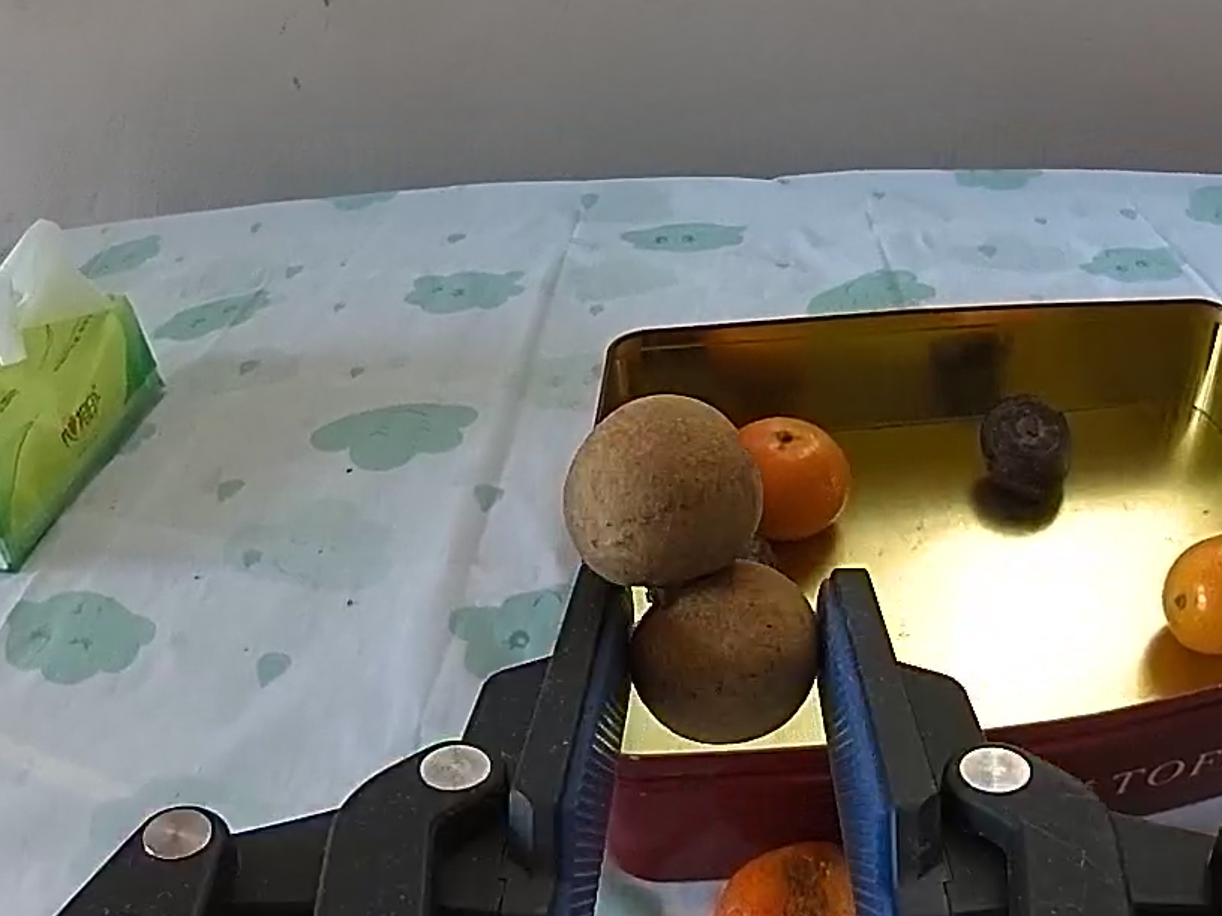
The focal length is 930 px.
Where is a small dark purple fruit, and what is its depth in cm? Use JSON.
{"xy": [1027, 446], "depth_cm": 30.5}
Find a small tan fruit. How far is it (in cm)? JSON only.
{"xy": [727, 648], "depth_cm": 10.9}
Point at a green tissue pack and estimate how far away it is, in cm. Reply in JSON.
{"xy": [44, 377], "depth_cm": 31.3}
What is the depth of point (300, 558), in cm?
29.8
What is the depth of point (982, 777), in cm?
7.9
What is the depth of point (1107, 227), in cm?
50.9
